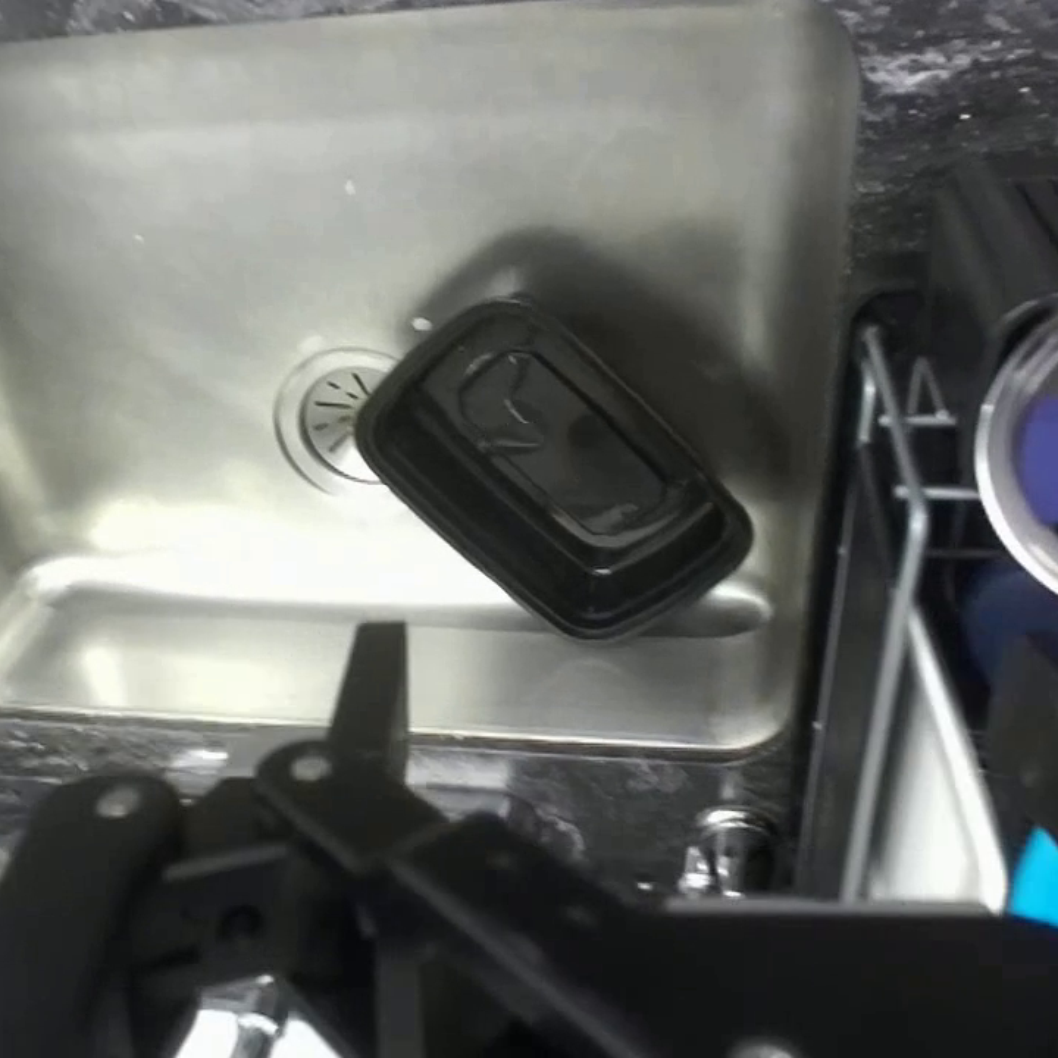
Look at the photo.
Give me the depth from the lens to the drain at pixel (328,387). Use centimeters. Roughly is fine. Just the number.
67
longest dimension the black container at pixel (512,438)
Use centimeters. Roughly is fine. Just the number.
22
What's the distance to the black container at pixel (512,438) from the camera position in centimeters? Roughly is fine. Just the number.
66
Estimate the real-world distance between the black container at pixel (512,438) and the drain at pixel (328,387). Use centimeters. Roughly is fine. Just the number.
12
